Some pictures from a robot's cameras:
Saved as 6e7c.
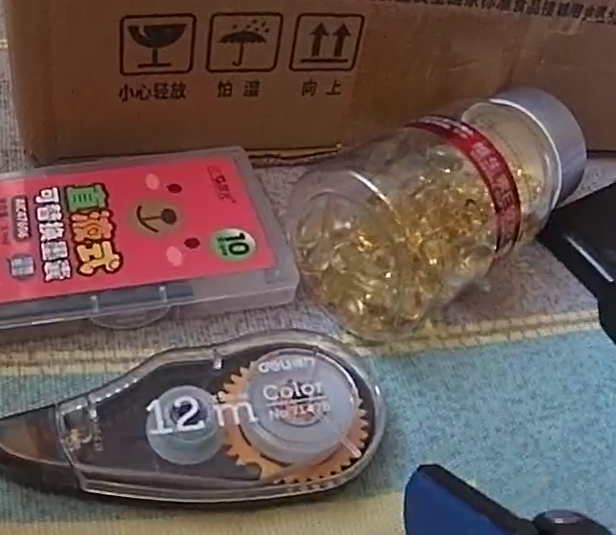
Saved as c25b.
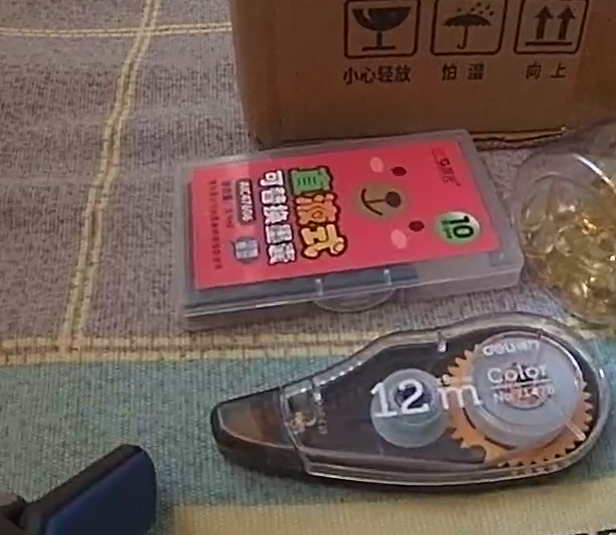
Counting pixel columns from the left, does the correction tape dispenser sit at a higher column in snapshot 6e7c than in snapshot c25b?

no

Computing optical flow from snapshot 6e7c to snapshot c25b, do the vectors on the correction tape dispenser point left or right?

right

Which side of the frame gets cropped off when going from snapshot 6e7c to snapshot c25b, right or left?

right

